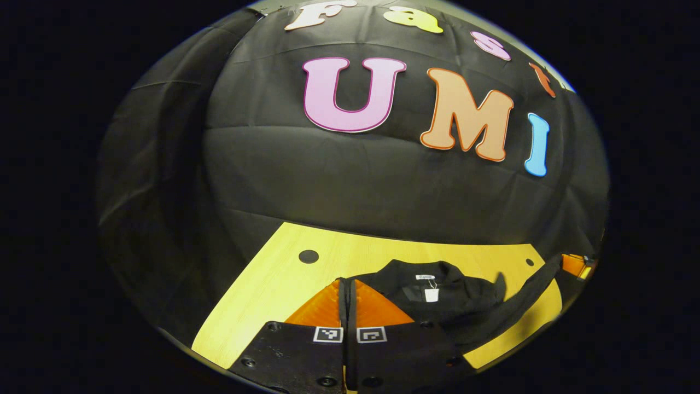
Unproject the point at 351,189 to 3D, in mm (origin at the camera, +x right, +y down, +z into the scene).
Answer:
(5, -23, 386)

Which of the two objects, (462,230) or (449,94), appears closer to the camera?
(449,94)

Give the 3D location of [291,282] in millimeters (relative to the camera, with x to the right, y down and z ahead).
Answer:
(-99, 162, 253)

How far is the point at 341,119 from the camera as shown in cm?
33.2

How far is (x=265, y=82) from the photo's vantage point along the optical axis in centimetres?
30.7

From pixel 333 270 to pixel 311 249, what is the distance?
0.073 m

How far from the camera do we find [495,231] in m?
0.385

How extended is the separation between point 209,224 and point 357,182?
0.536 meters

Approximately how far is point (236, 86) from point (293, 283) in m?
0.579

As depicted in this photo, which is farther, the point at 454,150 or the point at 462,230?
the point at 462,230

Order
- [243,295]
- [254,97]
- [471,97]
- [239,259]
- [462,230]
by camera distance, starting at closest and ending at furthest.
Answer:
[243,295]
[471,97]
[254,97]
[462,230]
[239,259]

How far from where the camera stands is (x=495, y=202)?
0.349 m

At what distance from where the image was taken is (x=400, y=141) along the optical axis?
33.2 centimetres

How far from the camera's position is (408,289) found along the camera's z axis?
24.3 cm

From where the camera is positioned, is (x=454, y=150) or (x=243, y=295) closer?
(x=243, y=295)

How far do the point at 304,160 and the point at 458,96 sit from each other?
0.386m

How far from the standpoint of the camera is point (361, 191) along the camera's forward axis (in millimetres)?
386

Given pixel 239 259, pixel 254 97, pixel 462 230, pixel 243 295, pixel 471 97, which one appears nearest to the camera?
pixel 243 295

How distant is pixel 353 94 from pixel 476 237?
542 mm

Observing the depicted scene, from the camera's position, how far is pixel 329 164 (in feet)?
1.206

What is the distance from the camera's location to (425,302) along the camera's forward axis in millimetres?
211

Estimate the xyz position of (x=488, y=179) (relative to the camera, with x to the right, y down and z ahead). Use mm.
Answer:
(346, -54, 330)

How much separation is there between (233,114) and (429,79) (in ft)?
1.631
